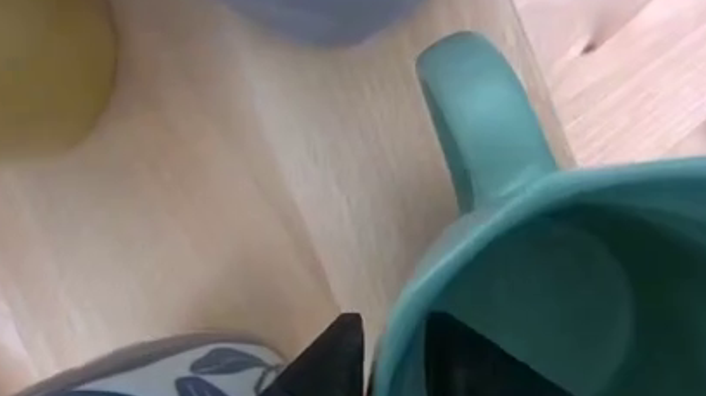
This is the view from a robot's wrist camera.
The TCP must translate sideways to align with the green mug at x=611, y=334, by 0.07 m to the right.
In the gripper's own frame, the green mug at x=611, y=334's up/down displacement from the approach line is 0.03 m down.
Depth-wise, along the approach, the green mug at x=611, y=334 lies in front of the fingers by 0.05 m.
